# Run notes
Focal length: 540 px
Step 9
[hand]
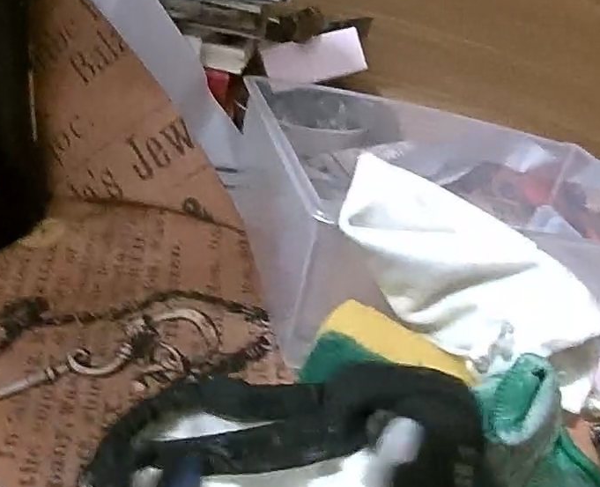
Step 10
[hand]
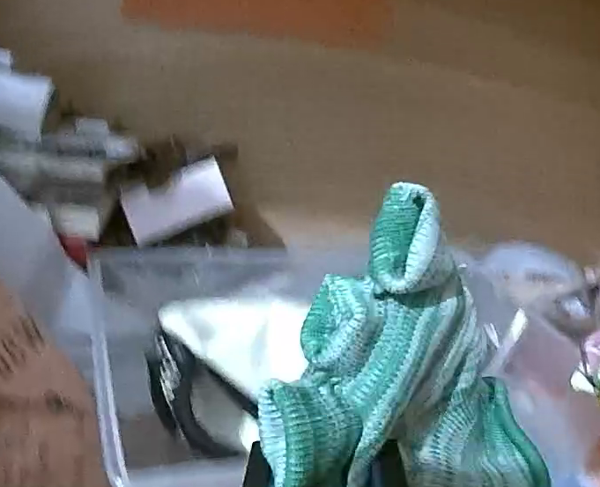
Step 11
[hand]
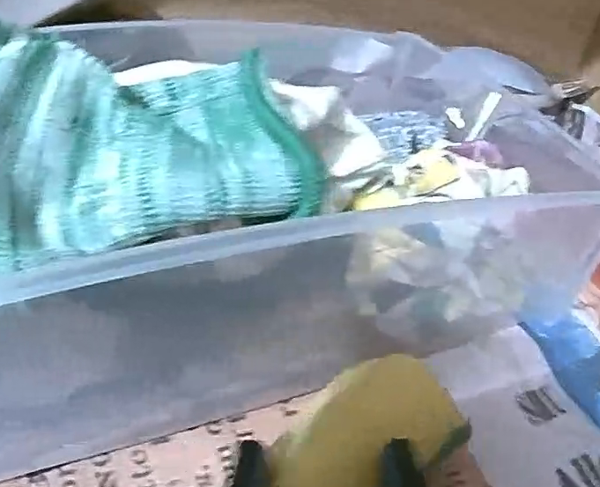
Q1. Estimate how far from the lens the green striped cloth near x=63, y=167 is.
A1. Measured from the camera, the green striped cloth near x=63, y=167 is 113 mm away.

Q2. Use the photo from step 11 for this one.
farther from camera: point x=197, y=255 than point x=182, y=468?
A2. no

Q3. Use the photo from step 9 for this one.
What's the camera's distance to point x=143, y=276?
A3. The depth of point x=143, y=276 is 256 mm.

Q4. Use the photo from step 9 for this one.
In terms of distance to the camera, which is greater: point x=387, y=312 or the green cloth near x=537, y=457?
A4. In terms of distance to the camera, between point x=387, y=312 and the green cloth near x=537, y=457 the larger belongs to point x=387, y=312.

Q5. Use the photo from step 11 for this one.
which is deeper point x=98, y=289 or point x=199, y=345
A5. Of point x=98, y=289 and point x=199, y=345, the one farther from the camera is point x=199, y=345.

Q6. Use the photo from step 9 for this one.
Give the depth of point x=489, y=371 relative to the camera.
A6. Looking through the camera, point x=489, y=371 is about 164 mm away.

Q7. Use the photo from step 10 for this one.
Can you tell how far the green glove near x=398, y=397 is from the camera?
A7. The camera sees the green glove near x=398, y=397 at a depth of 108 mm.

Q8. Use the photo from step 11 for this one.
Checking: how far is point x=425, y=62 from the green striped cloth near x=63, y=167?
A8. The green striped cloth near x=63, y=167 lies at a distance from point x=425, y=62 of about 225 mm.

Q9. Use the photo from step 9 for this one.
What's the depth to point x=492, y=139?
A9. Looking through the camera, point x=492, y=139 is about 358 mm away.

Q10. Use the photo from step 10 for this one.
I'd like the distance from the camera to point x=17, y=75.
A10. The camera sees point x=17, y=75 at a depth of 258 mm.

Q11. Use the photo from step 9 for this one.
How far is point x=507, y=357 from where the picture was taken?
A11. The estimated depth of point x=507, y=357 from the camera is 158 mm.

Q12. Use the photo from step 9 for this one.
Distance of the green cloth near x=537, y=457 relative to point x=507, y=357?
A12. The Euclidean distance from point x=507, y=357 to the green cloth near x=537, y=457 measures 33 mm.

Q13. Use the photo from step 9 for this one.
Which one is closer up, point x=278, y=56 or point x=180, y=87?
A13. Depth-wise, of point x=278, y=56 and point x=180, y=87, the nearer is point x=180, y=87.

